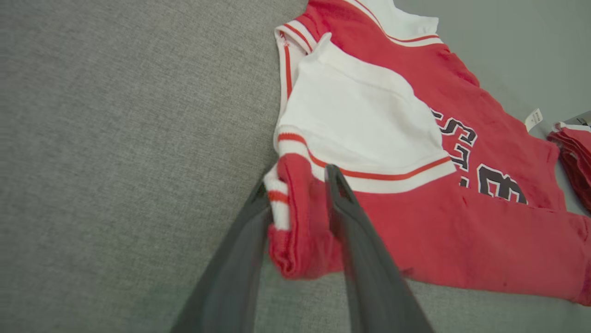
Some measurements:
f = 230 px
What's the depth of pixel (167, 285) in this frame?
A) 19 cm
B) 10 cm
B
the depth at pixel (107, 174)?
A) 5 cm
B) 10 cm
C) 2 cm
B
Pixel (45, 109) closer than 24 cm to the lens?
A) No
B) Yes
B
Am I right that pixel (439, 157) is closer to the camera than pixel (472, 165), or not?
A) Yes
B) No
A
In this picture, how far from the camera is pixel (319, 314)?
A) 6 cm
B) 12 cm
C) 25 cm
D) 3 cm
B
